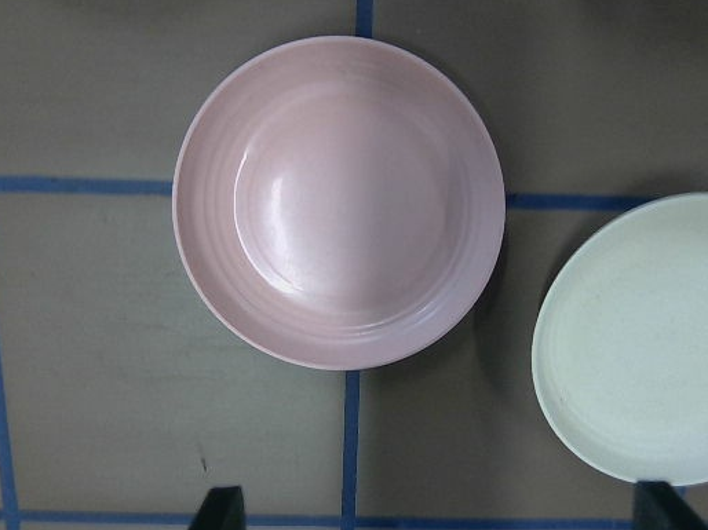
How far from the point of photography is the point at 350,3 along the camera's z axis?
384 millimetres

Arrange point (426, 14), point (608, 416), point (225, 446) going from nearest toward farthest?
point (426, 14) < point (608, 416) < point (225, 446)

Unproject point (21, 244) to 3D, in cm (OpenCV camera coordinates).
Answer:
(-21.6, -1.3, 43.3)

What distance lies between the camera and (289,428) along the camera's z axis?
46.4 cm

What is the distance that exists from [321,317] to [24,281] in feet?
0.65

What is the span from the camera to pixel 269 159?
1.339 feet

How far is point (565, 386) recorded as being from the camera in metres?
0.43

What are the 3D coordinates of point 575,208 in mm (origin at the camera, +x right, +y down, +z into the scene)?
(144, -37, 412)

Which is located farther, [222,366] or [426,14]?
[222,366]

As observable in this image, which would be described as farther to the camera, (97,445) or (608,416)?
(97,445)

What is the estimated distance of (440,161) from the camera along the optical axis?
407mm

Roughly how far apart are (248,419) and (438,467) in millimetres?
142

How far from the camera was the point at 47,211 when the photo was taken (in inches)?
16.78

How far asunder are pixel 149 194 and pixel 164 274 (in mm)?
54

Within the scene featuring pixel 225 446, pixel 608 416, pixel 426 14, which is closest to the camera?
pixel 426 14

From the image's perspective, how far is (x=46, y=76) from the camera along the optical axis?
402mm

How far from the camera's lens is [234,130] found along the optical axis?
1.310ft

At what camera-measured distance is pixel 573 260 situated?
1.288ft

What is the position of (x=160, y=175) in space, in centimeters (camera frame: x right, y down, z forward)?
(-12.3, -5.7, 41.9)

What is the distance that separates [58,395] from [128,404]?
4.8 cm

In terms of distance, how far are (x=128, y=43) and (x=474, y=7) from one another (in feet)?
0.68

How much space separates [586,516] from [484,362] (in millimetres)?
149

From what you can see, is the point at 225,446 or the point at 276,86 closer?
the point at 276,86
